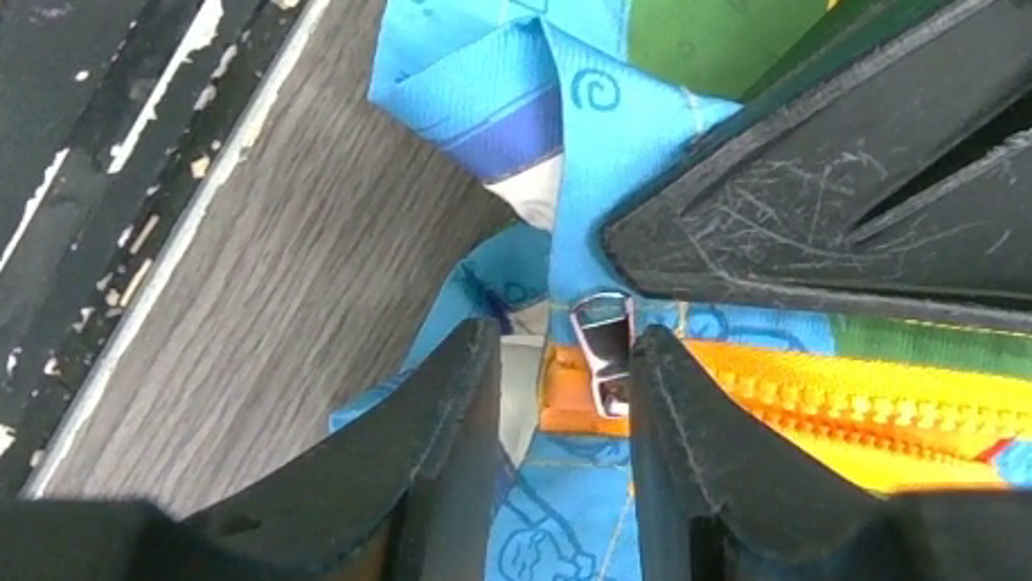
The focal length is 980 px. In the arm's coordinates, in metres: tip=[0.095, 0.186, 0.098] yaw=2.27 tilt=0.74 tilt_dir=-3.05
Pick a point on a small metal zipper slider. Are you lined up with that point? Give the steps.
Small metal zipper slider: pixel (607, 311)
Spot straight below the gripper: (543, 328)
Gap right in the picture ≈ 0.008 m
Gap up in the picture ≈ 0.004 m
Picture right, in the arm's axes = (cos(yaw), sin(yaw)) = (cos(2.27), sin(2.27)) = (-0.644, 0.765)
Picture up, in the arm's axes = (-sin(yaw), cos(yaw)) = (-0.765, -0.644)
Move = gap right × picture right + gap up × picture up = 0.008 × (-0.644, 0.765) + 0.004 × (-0.765, -0.644) = (-0.008, 0.004) m
Goal = tip + move = (0.095, 0.186) + (-0.008, 0.004) = (0.087, 0.190) m
Length of the move = √((-0.008)² + 0.004²) = 0.009 m
Lined up (within 0.02 m)? 0.009 < 0.02, so yes
